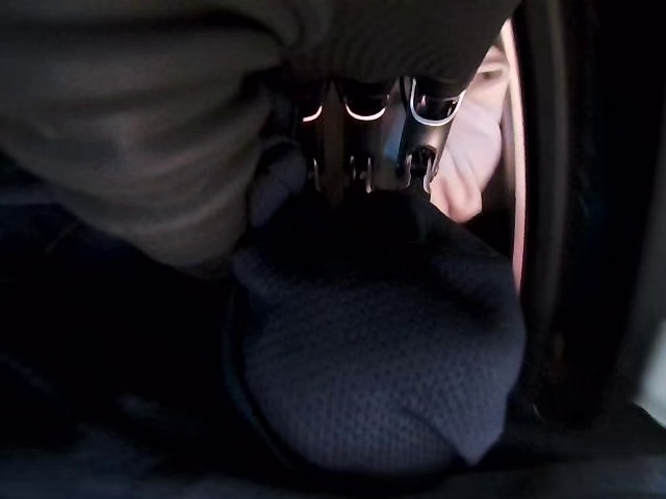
Input: which of pixel (639,352) and pixel (403,349) does the camera see from farther away
Format: JSON
Output: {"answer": "pixel (639,352)"}
Input: Can you tell me which is farther away, pixel (283,72) or pixel (551,364)? Format: JSON
Output: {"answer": "pixel (551,364)"}
Input: What's farther from the viewpoint: pixel (559,297) or pixel (590,56)? Format: JSON
Output: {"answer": "pixel (559,297)"}
